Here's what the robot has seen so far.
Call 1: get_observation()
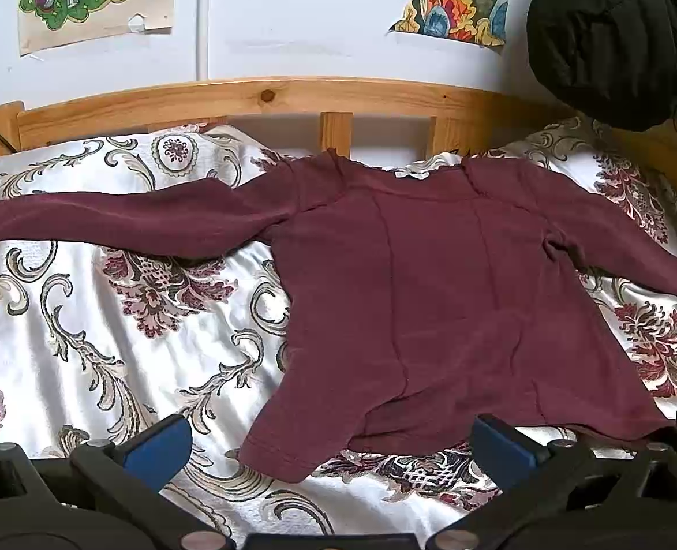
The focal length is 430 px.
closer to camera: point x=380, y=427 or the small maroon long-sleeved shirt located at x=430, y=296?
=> Point x=380, y=427
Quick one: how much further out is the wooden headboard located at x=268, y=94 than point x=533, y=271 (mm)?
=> 117 mm
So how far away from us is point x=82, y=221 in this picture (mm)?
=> 340 mm
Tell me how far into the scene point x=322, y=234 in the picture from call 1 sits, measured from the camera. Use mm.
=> 482 mm
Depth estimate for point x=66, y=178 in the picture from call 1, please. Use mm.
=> 382 mm
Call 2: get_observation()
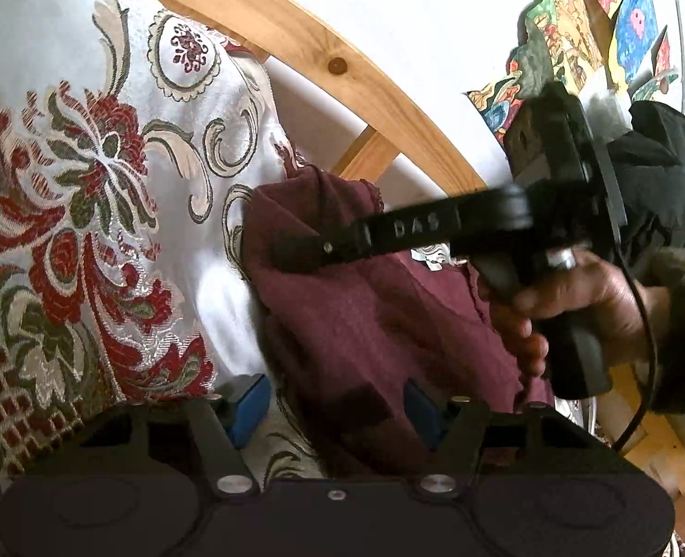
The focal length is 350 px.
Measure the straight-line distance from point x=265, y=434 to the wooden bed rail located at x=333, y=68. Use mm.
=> 297 mm
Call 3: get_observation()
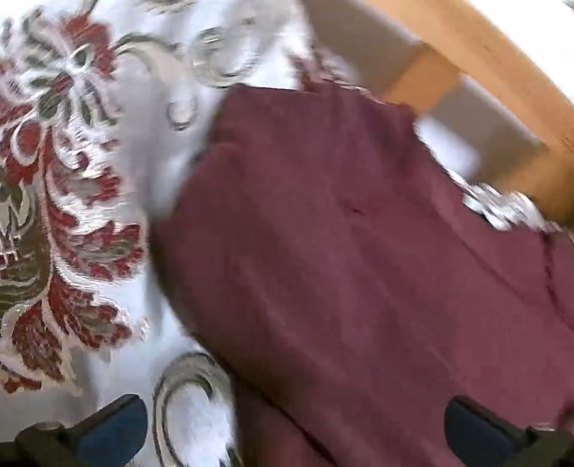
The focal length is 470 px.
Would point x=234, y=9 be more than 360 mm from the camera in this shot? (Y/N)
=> N
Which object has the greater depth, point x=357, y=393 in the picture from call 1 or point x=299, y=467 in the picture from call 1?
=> Point x=357, y=393 in the picture from call 1
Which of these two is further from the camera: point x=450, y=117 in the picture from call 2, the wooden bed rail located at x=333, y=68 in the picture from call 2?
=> Point x=450, y=117 in the picture from call 2
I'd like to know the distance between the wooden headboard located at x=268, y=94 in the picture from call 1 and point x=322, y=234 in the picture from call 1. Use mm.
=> 249 mm
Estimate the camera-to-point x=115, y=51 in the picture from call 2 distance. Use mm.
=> 102 mm
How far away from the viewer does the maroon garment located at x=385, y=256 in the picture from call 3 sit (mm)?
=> 290 mm
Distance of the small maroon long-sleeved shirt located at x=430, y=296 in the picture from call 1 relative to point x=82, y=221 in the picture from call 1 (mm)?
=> 342 mm
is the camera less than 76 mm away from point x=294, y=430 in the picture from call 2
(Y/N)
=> N
